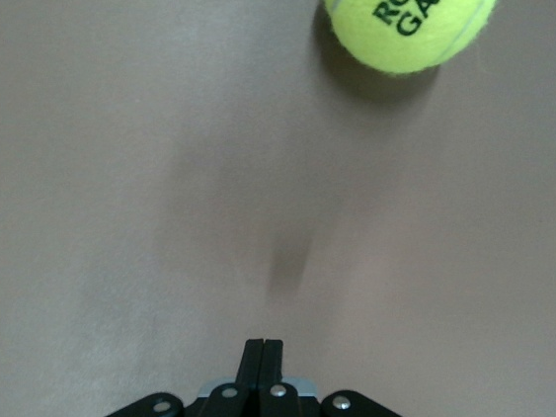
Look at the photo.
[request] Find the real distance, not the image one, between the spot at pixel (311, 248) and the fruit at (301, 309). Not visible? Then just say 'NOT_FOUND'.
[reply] NOT_FOUND
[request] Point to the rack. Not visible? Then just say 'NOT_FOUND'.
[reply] NOT_FOUND
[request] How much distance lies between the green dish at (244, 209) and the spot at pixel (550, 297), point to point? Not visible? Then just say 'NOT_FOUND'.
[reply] NOT_FOUND
[request] Looking at this photo, what's the depth of the spot at pixel (78, 91)?
[reply] About 0.177m.
[request] Where in the image do you see the tennis ball, and how far from the camera (in meters)? Not visible? Then just say 'NOT_FOUND'.
[reply] (412, 21), 0.135m
